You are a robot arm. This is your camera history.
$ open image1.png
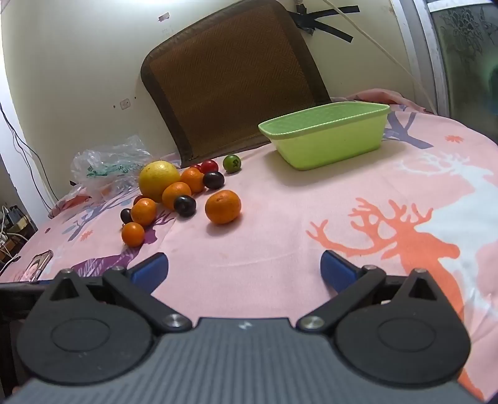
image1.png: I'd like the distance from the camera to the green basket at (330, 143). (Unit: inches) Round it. 10in
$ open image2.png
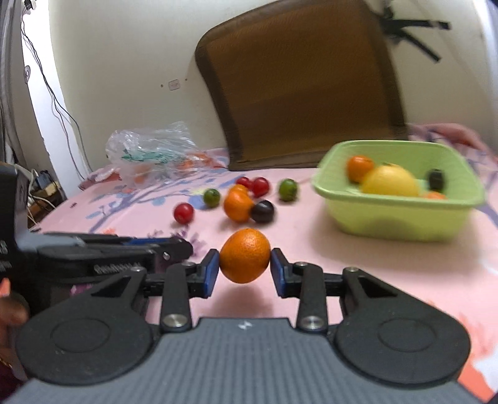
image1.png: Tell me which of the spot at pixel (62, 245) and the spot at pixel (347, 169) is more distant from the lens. The spot at pixel (62, 245)
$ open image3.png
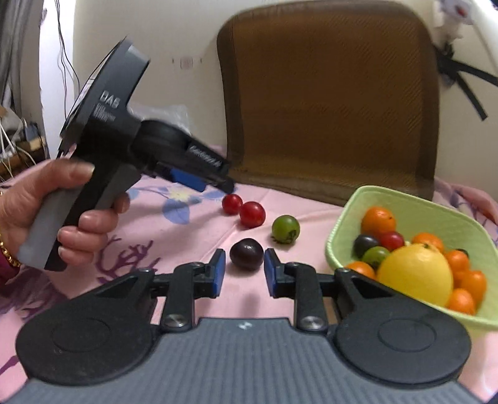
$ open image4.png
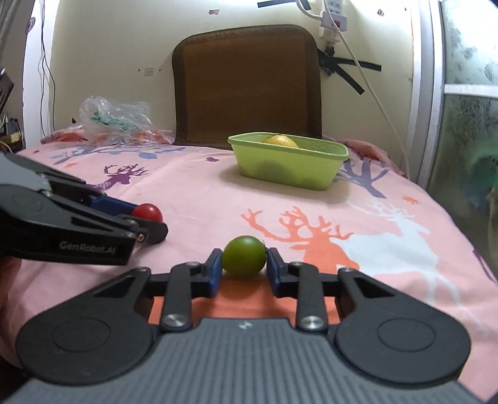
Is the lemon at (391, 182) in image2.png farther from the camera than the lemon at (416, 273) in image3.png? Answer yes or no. Yes
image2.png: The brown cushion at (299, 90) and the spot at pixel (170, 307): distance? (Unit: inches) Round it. 17in
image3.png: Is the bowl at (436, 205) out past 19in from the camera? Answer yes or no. No
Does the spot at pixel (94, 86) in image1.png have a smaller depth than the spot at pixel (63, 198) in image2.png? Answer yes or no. Yes
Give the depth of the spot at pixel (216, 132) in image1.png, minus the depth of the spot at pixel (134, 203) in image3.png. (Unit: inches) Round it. 9in
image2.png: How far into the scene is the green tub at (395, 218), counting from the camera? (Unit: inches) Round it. 6in
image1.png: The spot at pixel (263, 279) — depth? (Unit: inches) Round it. 6in
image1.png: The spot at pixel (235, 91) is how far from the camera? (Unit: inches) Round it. 19in
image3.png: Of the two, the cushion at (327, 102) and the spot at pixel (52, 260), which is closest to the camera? The spot at pixel (52, 260)
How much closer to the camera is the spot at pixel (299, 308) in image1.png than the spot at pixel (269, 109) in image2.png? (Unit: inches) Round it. 13in
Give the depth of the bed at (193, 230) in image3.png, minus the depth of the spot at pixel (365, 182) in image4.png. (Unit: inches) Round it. -4in
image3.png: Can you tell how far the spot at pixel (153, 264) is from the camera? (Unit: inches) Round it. 8in
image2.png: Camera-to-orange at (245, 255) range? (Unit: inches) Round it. 5in
